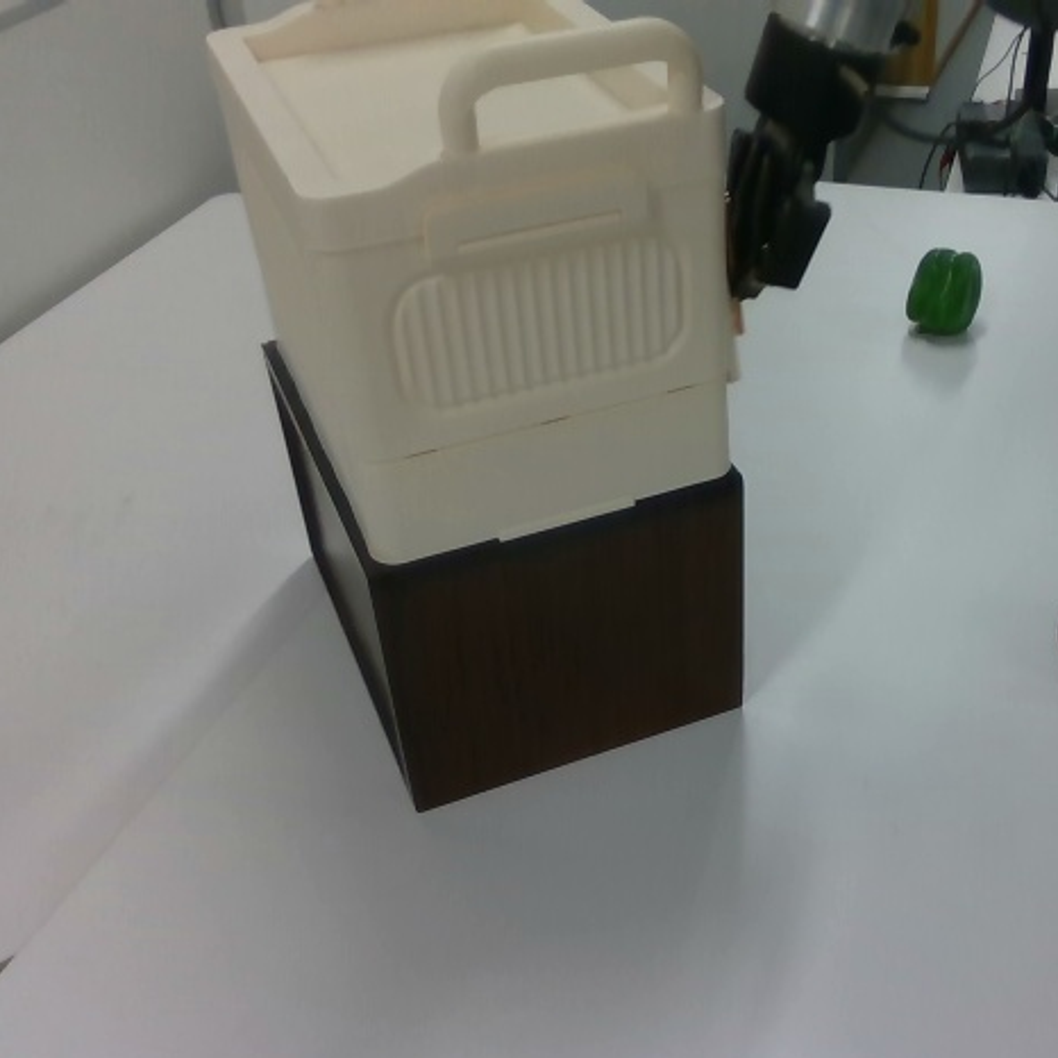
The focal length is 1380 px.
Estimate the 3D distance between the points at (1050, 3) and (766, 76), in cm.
18.3
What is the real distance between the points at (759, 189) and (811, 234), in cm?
4.8
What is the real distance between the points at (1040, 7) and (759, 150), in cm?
21.5
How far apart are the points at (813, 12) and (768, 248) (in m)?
0.138
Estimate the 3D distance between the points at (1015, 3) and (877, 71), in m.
0.125
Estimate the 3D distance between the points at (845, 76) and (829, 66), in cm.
1.3
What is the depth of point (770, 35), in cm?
81.6
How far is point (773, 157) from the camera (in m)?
0.847
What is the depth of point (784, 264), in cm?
86.7
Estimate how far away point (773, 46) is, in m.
0.814
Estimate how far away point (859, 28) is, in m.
0.784
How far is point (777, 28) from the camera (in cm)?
83.4
